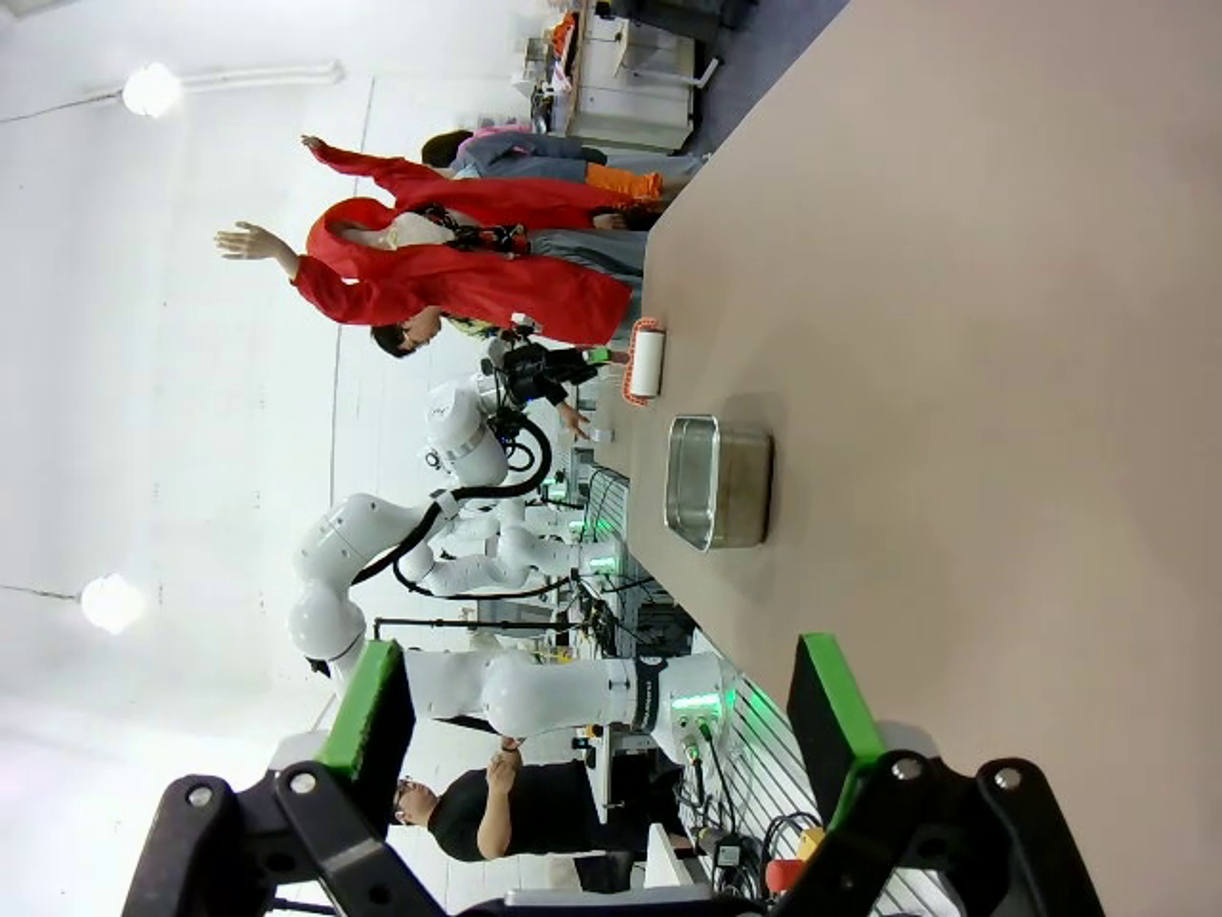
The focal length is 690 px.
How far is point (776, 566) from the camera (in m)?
0.598
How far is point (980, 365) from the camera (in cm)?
33.4
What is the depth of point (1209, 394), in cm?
18.6
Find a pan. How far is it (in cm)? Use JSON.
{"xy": [720, 484], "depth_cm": 59.6}
